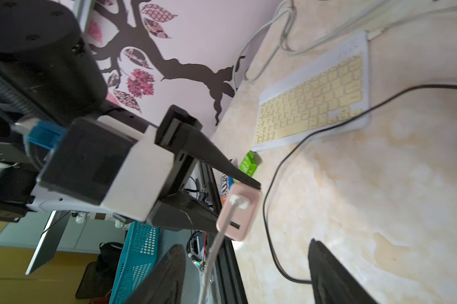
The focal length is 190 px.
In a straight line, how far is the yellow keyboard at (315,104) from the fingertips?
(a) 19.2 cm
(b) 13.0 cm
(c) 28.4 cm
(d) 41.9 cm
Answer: c
